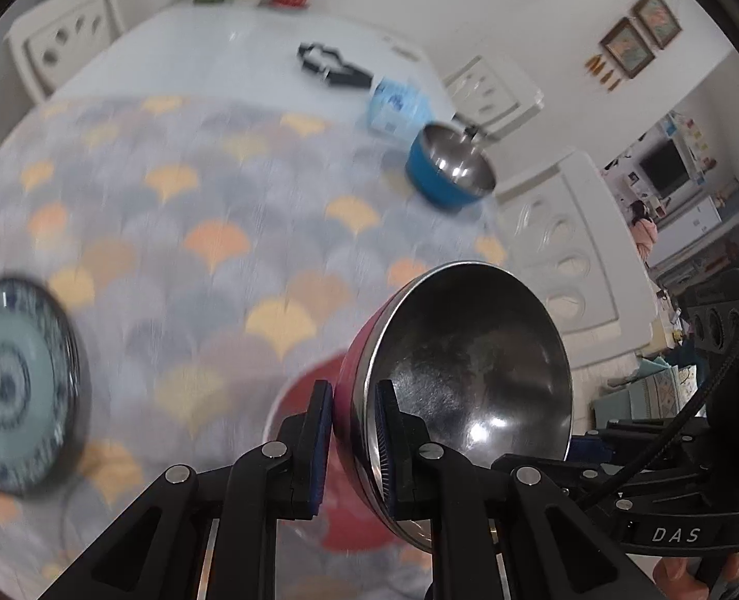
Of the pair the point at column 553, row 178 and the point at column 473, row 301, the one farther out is the point at column 553, row 178.
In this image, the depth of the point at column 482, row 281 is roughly 0.144 m.
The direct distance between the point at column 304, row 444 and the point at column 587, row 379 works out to 2.198 m.
